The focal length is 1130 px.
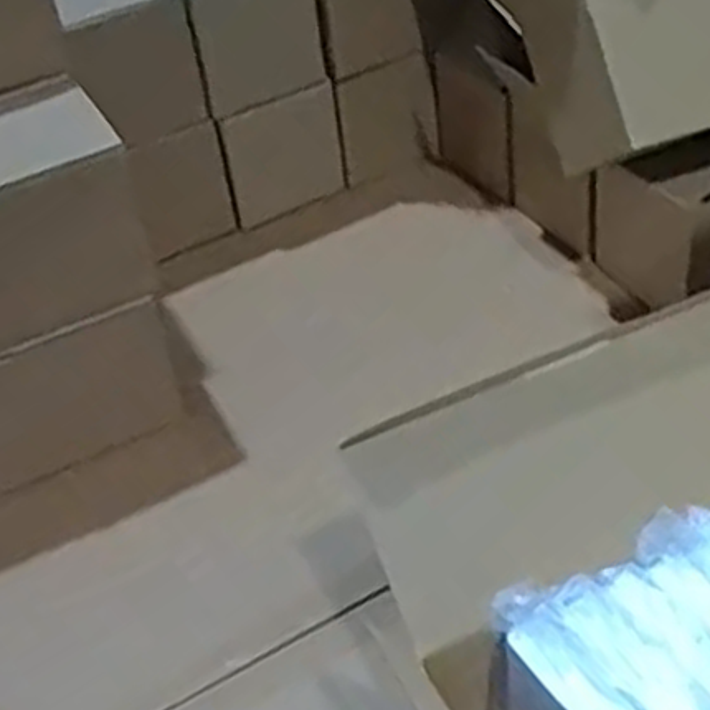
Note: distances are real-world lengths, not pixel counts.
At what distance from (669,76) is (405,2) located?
0.26 meters

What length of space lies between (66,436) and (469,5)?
16.90 inches

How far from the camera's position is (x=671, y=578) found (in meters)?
0.47

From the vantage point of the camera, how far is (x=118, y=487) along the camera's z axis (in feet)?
2.28

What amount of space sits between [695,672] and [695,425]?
0.11 m

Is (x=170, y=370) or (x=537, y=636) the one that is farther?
(x=170, y=370)

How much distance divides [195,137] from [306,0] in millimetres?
124

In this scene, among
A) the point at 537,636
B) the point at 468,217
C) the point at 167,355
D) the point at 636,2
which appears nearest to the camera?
the point at 537,636

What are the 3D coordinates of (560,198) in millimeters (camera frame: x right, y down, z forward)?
(147, -111, 800)

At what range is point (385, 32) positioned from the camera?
32.31 inches

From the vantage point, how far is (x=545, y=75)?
0.67m

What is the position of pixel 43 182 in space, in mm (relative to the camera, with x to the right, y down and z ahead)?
(-158, -88, 573)

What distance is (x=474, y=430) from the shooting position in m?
0.47

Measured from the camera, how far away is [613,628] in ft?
1.48

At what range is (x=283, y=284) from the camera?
0.80m

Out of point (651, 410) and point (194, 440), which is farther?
point (194, 440)

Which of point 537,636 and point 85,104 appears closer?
point 537,636

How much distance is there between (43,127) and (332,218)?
32.3 cm

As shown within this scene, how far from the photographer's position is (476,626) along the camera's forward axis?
454mm

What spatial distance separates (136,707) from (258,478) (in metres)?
0.15

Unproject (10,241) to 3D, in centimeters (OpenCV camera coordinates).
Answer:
(-17.7, -5.8, 57.9)

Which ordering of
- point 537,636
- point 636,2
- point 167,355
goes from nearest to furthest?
point 537,636 → point 636,2 → point 167,355

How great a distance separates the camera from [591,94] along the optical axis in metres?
0.63
